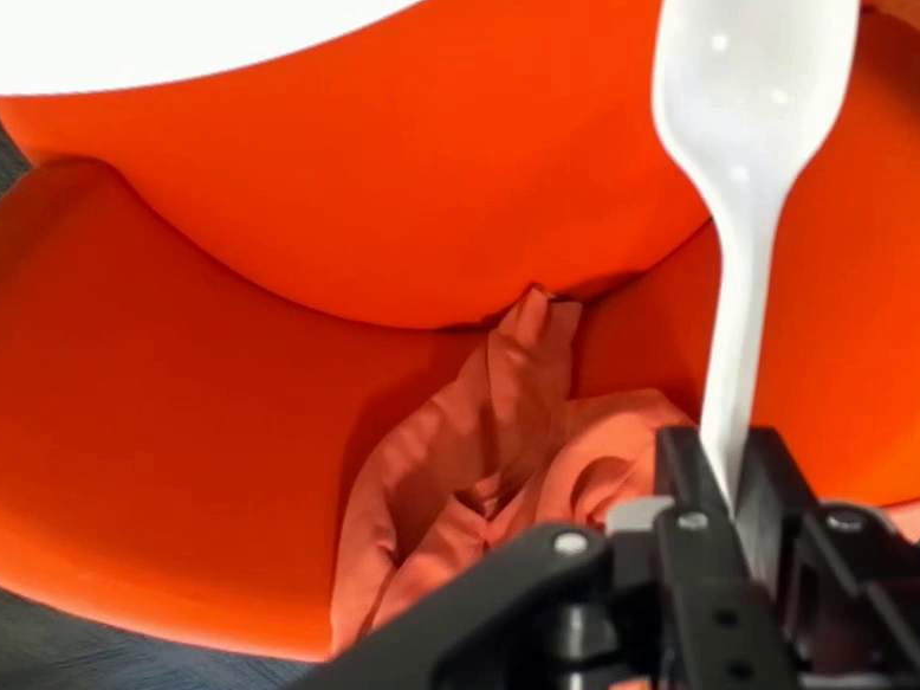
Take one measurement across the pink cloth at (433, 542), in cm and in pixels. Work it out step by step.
Actual size ≈ 35.0 cm
Endpoints: (331, 642), (584, 397)
Size in the image = sqrt((584 - 331)^2 + (642 - 397)^2) = 352 px
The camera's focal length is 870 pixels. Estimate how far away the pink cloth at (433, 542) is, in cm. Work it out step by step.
Distance = focal length * actual size / size in the image = 870 * 35.0 / 352 = 86.5 cm
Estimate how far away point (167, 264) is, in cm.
84.1
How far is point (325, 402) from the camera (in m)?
0.920
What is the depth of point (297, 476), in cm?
85.5
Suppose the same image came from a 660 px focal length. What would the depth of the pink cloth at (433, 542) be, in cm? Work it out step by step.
Distance = focal length * actual size / size in the image = 660 * 35.0 / 352 = 65.6 cm
